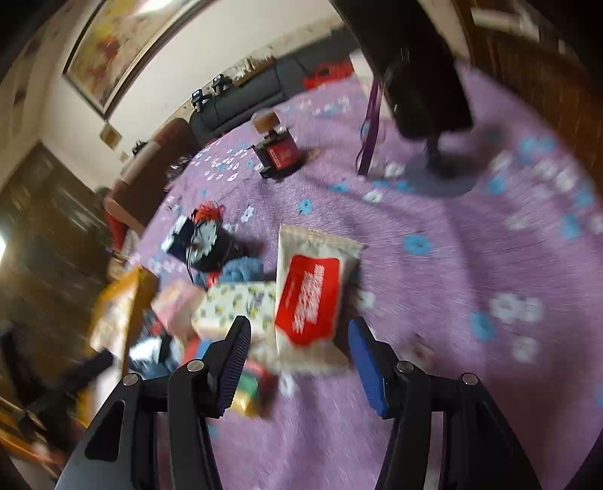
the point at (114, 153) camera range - 186.7 centimetres
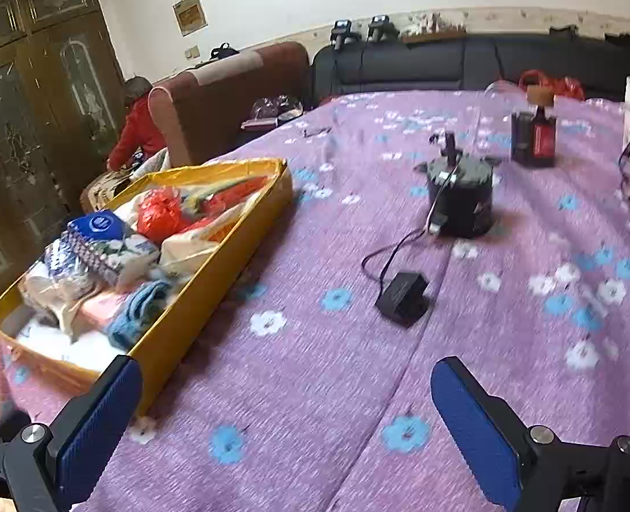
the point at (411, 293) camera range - 21.9 centimetres
